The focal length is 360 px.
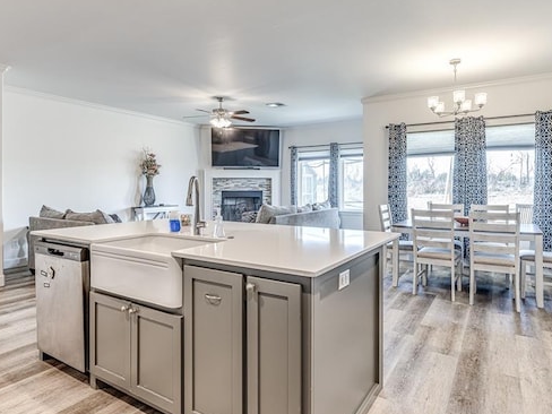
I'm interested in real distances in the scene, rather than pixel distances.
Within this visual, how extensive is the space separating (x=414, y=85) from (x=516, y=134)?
1493 millimetres

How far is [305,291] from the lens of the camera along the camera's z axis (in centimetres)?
147

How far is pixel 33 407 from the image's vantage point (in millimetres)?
2163

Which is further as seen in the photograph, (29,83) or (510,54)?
(29,83)

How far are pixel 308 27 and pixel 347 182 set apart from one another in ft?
16.0

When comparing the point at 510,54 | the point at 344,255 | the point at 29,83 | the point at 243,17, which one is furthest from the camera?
the point at 29,83

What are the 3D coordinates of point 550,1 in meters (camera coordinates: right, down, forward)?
(2.08, -1.56, 2.51)

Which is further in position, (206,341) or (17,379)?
(17,379)

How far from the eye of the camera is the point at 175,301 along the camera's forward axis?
185cm

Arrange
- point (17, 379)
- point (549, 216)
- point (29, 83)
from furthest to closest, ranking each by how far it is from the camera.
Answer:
point (29, 83) > point (549, 216) > point (17, 379)

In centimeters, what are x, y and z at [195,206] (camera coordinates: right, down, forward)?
(-55, -1, 253)

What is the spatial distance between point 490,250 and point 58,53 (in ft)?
16.2

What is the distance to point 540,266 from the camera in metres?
3.44

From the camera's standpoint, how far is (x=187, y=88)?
202 inches

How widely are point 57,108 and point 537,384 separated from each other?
6785 millimetres

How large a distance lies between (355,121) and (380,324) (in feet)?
19.3

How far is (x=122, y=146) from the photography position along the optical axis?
6.78 m

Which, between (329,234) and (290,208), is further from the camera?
(290,208)

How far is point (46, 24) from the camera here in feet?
10.3

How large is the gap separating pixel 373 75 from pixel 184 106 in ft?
11.3

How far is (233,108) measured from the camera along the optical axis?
6322 mm

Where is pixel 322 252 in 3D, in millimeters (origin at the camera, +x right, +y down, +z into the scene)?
(237, 224, 1775)

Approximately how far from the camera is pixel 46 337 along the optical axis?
8.60 feet
